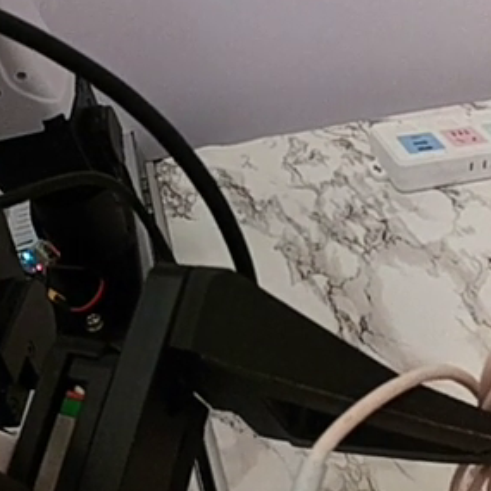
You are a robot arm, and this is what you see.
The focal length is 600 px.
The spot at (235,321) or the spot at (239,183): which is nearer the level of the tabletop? Of the spot at (235,321) and the spot at (239,183), the spot at (239,183) is lower.
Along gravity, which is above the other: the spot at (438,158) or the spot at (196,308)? The one that's higher is the spot at (196,308).
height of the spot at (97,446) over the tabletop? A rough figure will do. Measured up from the tabletop, the spot at (97,446) is at 7 inches.
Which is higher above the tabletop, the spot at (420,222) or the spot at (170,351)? The one that's higher is the spot at (170,351).
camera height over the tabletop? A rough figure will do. The camera is 10 inches above the tabletop.
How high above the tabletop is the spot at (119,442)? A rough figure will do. Relative to the tabletop, the height of the spot at (119,442) is 7 inches.
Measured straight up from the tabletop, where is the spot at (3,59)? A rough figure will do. Relative to the tabletop, the height of the spot at (3,59) is 7 inches.
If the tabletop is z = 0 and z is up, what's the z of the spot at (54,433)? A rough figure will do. Relative to the tabletop, the height of the spot at (54,433) is 7 inches.
